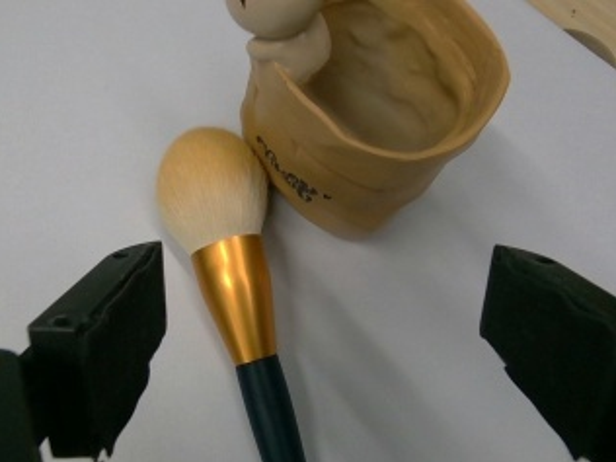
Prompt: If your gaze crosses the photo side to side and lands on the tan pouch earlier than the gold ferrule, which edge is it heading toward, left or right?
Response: left

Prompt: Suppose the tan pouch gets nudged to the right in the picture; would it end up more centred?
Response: no

